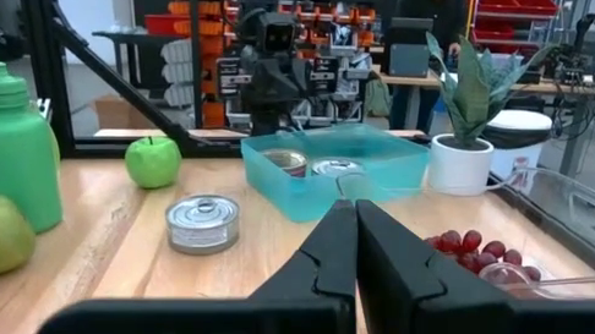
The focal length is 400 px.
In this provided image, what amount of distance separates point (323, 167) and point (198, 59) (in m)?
2.197

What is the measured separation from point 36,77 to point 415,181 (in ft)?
2.075

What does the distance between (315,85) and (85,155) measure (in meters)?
0.438

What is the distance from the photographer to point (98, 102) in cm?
325.4

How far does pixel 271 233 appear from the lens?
50.0cm

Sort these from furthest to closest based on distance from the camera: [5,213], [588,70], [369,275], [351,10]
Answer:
1. [588,70]
2. [351,10]
3. [5,213]
4. [369,275]

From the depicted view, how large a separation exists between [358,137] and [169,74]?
7.443 ft

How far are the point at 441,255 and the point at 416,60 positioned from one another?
7.695 feet

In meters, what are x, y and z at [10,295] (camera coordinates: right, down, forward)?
(-0.268, 0.120, 0.384)

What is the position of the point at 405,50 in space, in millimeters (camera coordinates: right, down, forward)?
(622, -667, 2219)

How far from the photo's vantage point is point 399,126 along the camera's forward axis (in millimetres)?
2763

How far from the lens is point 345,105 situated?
2.344 metres

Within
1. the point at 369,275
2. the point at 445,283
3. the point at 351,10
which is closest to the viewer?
the point at 445,283

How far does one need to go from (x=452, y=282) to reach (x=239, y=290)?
0.361 meters

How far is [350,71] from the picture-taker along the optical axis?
225.5 centimetres

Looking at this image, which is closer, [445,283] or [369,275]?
[445,283]

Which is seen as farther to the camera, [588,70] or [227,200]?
[588,70]

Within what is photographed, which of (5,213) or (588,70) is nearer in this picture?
(5,213)

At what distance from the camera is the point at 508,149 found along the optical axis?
2.062 meters

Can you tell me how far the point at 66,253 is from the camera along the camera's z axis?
44.8 cm

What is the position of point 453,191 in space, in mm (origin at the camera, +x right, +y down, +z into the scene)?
(245, 38, 613)

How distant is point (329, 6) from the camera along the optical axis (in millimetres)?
2176

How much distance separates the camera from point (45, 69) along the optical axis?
2.128ft
